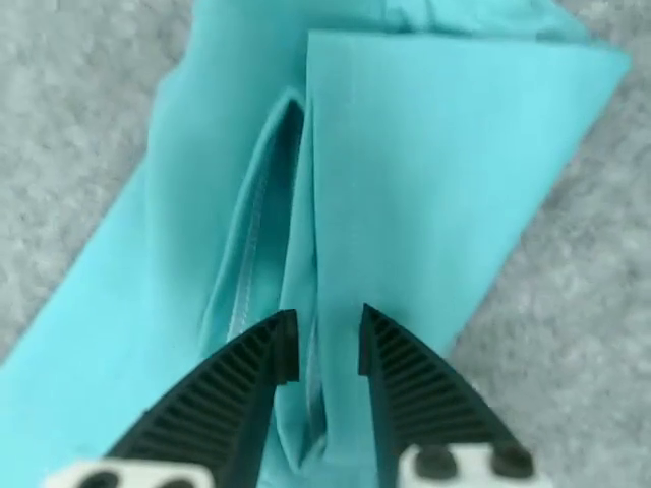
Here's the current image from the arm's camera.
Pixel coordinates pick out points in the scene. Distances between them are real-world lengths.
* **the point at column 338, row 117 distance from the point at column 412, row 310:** 58 mm
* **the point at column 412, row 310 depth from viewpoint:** 132 mm
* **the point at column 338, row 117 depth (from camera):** 124 mm
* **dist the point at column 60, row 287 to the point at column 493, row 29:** 160 mm
